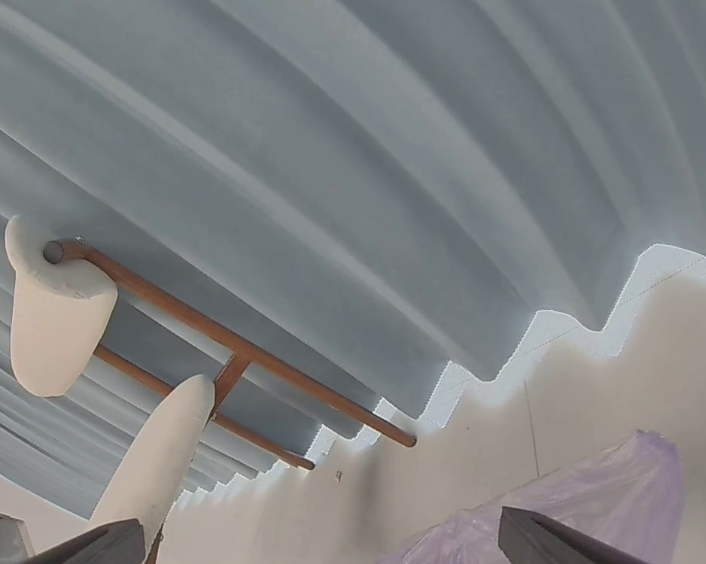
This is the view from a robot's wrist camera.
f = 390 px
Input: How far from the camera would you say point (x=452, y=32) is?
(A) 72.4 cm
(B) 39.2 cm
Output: B
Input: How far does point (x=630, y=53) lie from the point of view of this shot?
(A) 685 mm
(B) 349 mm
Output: B
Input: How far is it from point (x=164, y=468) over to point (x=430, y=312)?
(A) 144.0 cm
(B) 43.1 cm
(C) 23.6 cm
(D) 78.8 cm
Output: B
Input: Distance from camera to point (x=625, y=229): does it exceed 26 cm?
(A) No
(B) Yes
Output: B
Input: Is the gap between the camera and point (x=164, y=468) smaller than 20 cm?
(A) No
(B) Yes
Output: A
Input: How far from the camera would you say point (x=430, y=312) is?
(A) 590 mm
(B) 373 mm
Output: A
